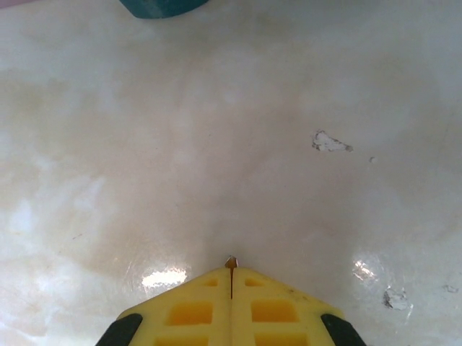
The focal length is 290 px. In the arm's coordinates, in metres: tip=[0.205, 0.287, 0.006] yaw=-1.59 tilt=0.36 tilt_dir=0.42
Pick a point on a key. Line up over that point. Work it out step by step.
Key: pixel (231, 262)
Going straight down, the gripper lands at: (233, 280)
Offset right in the picture ≈ 0.000 m
Offset up in the picture ≈ 0.006 m
Picture right, in the arm's axes = (cos(yaw), sin(yaw)) = (cos(-1.59), sin(-1.59)) = (-0.019, -1.000)
Picture up, in the arm's axes = (-sin(yaw), cos(yaw)) = (1.000, -0.019)
Move = offset right × picture right + offset up × picture up = 0.000 × (-0.019, -1.000) + 0.006 × (1.000, -0.019) = (0.006, 0.000) m
New position = tip + move = (0.205, 0.287) + (0.006, 0.000) = (0.211, 0.287) m
Length of the move = √(0.006² + 0.000²) = 0.006 m
Already lined up (within 0.02 m)? 0.006 < 0.02, so yes
